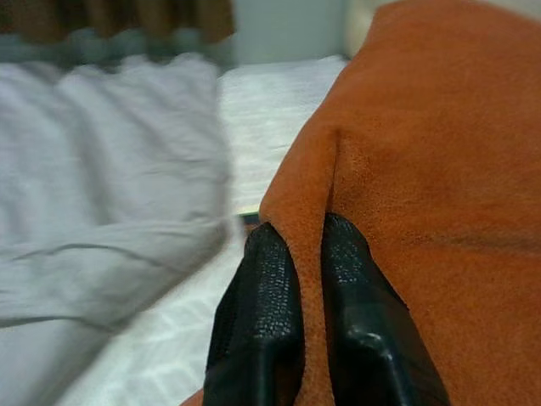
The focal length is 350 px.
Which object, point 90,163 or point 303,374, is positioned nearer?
point 303,374

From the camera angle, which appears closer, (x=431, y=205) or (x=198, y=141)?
(x=431, y=205)

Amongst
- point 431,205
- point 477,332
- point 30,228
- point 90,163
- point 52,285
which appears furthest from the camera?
point 90,163

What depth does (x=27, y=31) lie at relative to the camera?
0.815 m

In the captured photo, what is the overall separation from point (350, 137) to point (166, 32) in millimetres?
932

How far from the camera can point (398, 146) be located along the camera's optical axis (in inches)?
4.48

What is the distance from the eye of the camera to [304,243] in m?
0.070

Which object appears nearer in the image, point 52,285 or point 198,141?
point 52,285

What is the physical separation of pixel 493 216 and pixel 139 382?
36.9cm

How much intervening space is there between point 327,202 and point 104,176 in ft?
1.898

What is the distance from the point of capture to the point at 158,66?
921 mm

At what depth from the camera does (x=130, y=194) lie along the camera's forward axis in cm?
54.3

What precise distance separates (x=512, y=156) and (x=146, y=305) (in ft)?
1.309

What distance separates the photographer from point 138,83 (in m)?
0.872

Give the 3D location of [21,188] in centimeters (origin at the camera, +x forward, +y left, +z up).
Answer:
(56.0, 40.4, 2.3)

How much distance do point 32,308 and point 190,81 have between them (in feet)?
2.189

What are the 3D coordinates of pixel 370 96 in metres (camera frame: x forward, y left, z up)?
(0.130, -0.038, 0.040)

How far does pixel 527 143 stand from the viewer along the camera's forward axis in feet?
0.393

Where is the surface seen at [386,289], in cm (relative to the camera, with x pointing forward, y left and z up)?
(6.2, -2.1, -1.6)

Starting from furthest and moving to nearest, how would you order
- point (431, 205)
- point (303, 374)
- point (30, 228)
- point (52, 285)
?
1. point (30, 228)
2. point (52, 285)
3. point (431, 205)
4. point (303, 374)

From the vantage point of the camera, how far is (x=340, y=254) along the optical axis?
0.220ft

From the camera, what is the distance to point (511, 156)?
0.117 metres

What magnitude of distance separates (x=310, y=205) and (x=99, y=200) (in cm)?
51.5
